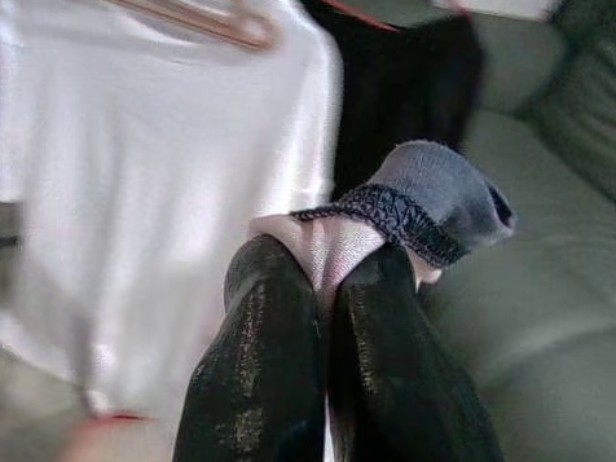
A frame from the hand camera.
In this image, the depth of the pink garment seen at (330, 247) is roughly 3.2 inches.
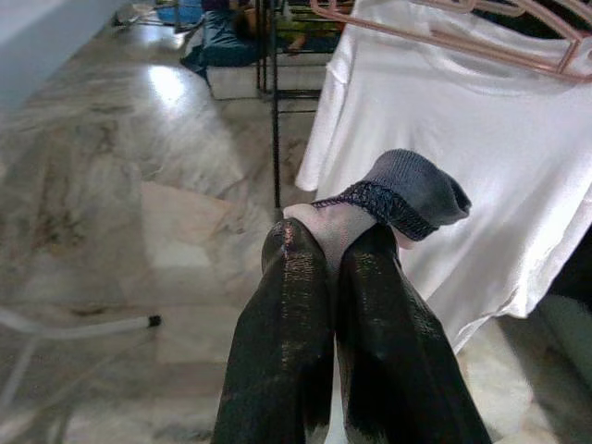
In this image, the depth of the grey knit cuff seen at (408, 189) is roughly 3.3 inches.
